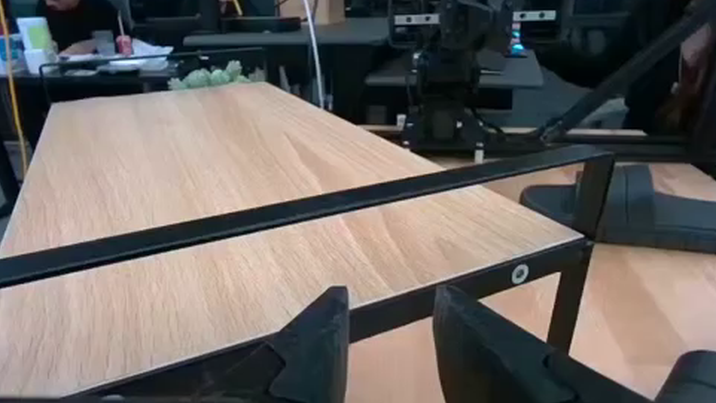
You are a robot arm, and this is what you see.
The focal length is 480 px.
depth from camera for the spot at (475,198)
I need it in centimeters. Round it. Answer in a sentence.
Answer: Along the camera's viewing axis, the spot at (475,198) is 22 cm out.
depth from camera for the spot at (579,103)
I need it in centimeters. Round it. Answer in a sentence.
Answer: Along the camera's viewing axis, the spot at (579,103) is 70 cm out.
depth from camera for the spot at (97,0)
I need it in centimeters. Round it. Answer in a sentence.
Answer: Along the camera's viewing axis, the spot at (97,0) is 237 cm out.
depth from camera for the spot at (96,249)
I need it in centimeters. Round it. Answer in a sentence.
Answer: Along the camera's viewing axis, the spot at (96,249) is 11 cm out.
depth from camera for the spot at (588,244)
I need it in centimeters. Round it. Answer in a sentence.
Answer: Along the camera's viewing axis, the spot at (588,244) is 18 cm out.
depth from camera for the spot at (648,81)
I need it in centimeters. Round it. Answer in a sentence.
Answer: Along the camera's viewing axis, the spot at (648,81) is 72 cm out.
